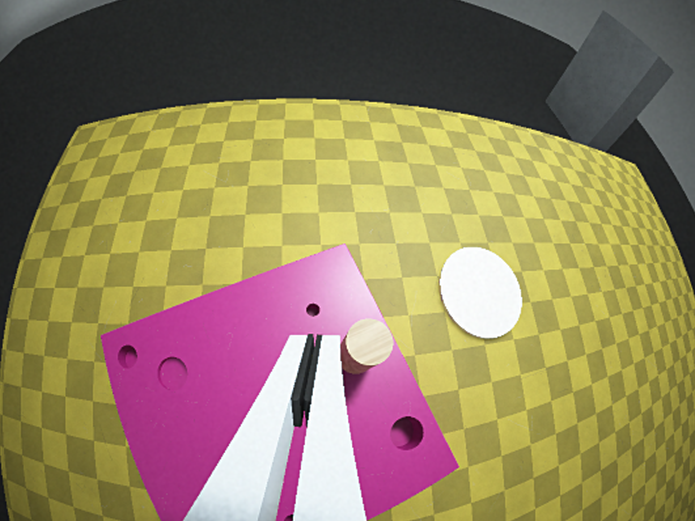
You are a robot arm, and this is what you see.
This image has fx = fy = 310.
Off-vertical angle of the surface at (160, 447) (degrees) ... 90 deg
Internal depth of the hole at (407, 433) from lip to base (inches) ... 0.8 inches
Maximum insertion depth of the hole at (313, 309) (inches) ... 0.4 inches
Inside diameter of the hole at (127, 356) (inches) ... 0.6 inches
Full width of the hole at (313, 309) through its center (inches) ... 0.4 inches
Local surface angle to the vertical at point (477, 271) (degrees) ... 90 deg
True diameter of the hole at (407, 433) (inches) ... 0.9 inches
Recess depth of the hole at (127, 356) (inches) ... 0.4 inches
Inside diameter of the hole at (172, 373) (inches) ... 0.9 inches
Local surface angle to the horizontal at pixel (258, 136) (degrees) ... 0 deg
